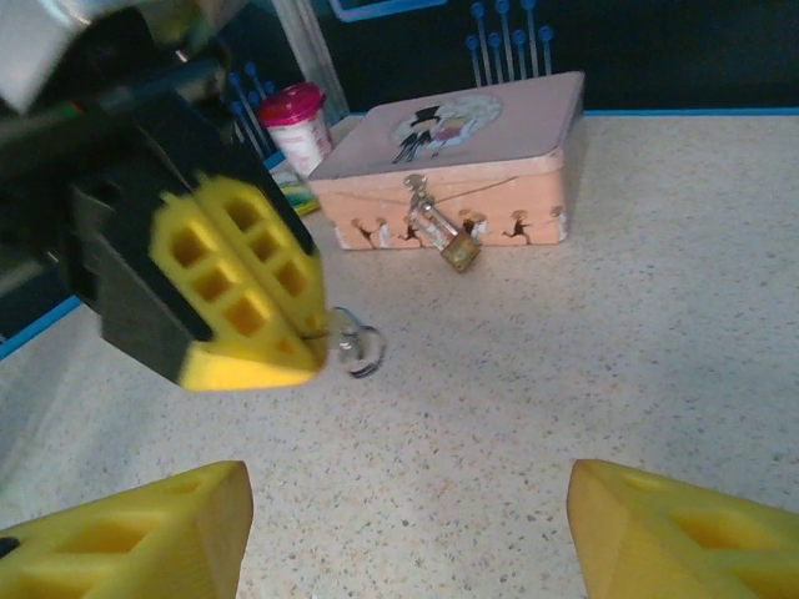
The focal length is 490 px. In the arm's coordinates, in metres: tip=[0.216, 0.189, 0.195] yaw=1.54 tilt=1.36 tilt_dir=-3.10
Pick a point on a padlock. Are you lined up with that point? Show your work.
Padlock: pixel (461, 250)
Going straight down, the gripper lands: below the picture
Error right in the picture ≈ 0.003 m
Error up in the picture ≈ 0.317 m
Picture right, in the arm's axes = (cos(yaw), sin(yaw)) = (cos(1.54), sin(1.54)) = (0.031, 1.000)
Picture up, in the arm's axes = (-sin(yaw), cos(yaw)) = (-1.000, 0.031)
Move = error right * picture right + error up * picture up = 0.003 * (0.031, 1.000) + 0.317 * (-1.000, 0.031) = (-0.317, 0.013) m
New position = tip + move = (0.216, 0.189) + (-0.317, 0.013) = (-0.101, 0.202) m
Distance to move = sqrt((-0.317)^2 + 0.013^2) = 0.317 m
Lined up (within 0.02 m)? 0.317 >= 0.02, so no
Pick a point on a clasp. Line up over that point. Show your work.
Clasp: pixel (418, 199)
Going straight down, the gripper lands: below the picture
Error right in the picture ≈ -0.023 m
Error up in the picture ≈ 0.350 m
Picture right, in the arm's axes = (cos(yaw), sin(yaw)) = (cos(1.54), sin(1.54)) = (0.031, 1.000)
Picture up, in the arm's axes = (-sin(yaw), cos(yaw)) = (-1.000, 0.031)
Move = error right * picture right + error up * picture up = -0.023 * (0.031, 1.000) + 0.350 * (-1.000, 0.031) = (-0.351, -0.012) m
New position = tip + move = (0.216, 0.189) + (-0.351, -0.012) = (-0.135, 0.177) m
Distance to move = sqrt((-0.351)^2 + (-0.012)^2) = 0.351 m
Already lined up (within 0.02 m)? 0.351 >= 0.02, so no
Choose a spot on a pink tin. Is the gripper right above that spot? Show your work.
Pink tin: pixel (475, 162)
Going straight down, the gripper lands: below the picture
Error right in the picture ≈ 0.032 m
Error up in the picture ≈ 0.335 m
Picture right, in the arm's axes = (cos(yaw), sin(yaw)) = (cos(1.54), sin(1.54)) = (0.031, 1.000)
Picture up, in the arm's axes = (-sin(yaw), cos(yaw)) = (-1.000, 0.031)
Move = error right * picture right + error up * picture up = 0.032 * (0.031, 1.000) + 0.335 * (-1.000, 0.031) = (-0.334, 0.042) m
New position = tip + move = (0.216, 0.189) + (-0.334, 0.042) = (-0.118, 0.231) m
Distance to move = sqrt((-0.334)^2 + 0.042^2) = 0.337 m
Lined up (within 0.02 m)? 0.337 >= 0.02, so no
